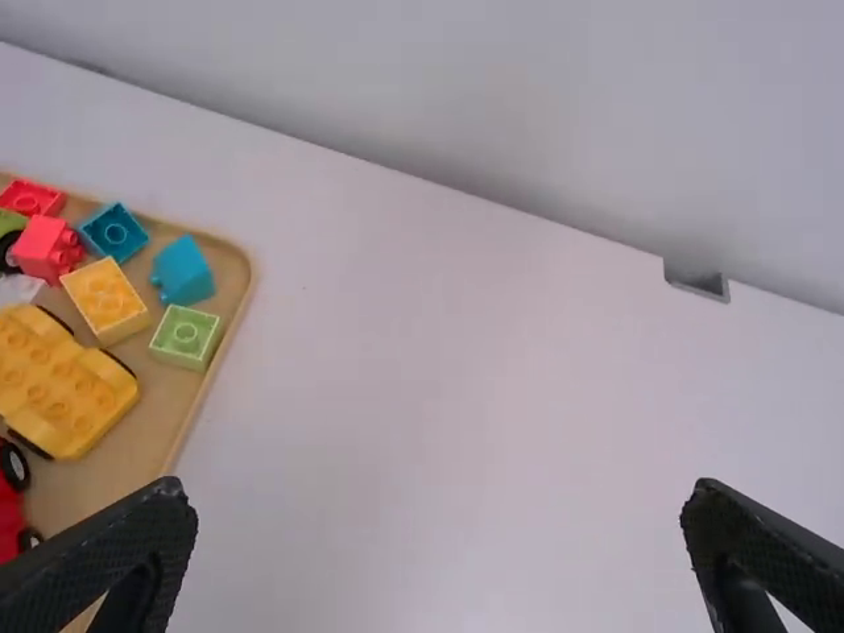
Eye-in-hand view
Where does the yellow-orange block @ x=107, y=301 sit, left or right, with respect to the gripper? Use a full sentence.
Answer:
Relative to my fingers, the yellow-orange block @ x=107, y=301 is on my left.
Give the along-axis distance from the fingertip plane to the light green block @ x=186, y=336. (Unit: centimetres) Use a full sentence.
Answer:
Counting only the direction the gripper points, the light green block @ x=186, y=336 is ahead of the jaw tips by 21.6 centimetres.
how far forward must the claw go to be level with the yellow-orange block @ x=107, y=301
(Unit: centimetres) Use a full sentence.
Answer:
Projected onto the approach axis, the distance from the fingertips to the yellow-orange block @ x=107, y=301 comes to 21.9 centimetres.
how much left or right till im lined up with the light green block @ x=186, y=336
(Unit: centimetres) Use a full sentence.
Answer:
Centering the tool tip on the light green block @ x=186, y=336 calls for a sideways translation of 15.6 centimetres to the left.
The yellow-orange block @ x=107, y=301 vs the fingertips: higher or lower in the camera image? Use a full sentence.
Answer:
In the camera image, the yellow-orange block @ x=107, y=301 appears higher than the fingertips.
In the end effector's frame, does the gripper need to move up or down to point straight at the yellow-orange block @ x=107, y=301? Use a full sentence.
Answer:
In the gripper's own frame, pointing straight at the yellow-orange block @ x=107, y=301 requires the gripper to move down.
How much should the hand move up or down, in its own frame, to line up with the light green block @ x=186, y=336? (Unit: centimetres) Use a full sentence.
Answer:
The up/down offset of the light green block @ x=186, y=336 from the tool axis, in gripper coordinates, is 7.9 centimetres down.
